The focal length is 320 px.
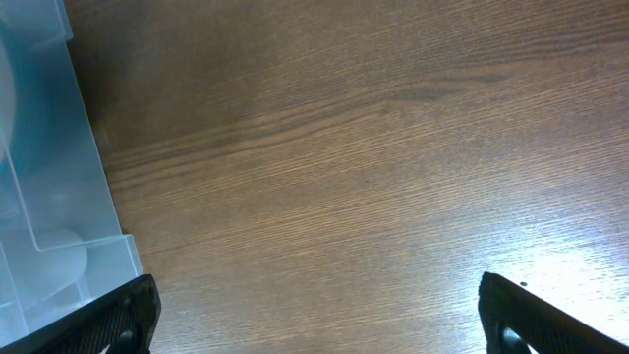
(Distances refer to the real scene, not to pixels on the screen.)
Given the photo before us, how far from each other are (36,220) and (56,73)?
0.535 feet

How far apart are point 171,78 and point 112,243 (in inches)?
6.66

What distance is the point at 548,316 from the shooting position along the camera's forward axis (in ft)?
0.225

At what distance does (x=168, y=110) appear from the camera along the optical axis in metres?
0.308

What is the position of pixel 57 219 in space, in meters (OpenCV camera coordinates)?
(-0.200, 0.034, 0.249)

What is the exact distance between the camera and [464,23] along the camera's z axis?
0.270 meters

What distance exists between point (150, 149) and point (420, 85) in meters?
0.260

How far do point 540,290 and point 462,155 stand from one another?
0.131 m

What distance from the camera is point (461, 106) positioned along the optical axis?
272mm

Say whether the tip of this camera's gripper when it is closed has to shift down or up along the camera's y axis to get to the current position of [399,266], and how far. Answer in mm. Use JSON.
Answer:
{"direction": "down", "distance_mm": 46}

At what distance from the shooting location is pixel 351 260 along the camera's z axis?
0.288 metres

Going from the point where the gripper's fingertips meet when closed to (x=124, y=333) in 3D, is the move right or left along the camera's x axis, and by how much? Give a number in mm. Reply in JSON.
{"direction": "left", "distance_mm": 48}

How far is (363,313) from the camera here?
0.288 m

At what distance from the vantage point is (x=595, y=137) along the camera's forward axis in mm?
258

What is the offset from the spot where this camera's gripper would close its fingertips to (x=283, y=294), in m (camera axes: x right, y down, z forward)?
(-0.026, 0.076, 0.203)

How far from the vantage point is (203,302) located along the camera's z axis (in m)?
0.309

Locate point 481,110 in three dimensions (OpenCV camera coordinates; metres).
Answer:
(0.144, -0.056, 0.270)

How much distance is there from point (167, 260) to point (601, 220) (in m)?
0.387

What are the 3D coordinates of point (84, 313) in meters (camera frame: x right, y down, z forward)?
(-0.051, 0.030, 0.070)

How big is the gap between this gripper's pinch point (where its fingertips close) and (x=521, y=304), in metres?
0.054

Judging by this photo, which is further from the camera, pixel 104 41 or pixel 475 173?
pixel 104 41

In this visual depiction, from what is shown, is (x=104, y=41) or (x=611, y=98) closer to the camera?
(x=611, y=98)

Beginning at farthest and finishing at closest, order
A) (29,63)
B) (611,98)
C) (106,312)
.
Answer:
(29,63)
(611,98)
(106,312)

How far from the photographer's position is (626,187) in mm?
256

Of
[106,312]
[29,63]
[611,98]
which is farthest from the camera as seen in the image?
[29,63]

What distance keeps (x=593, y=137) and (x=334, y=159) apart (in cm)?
21.2

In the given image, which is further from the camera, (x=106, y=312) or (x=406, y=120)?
(x=406, y=120)
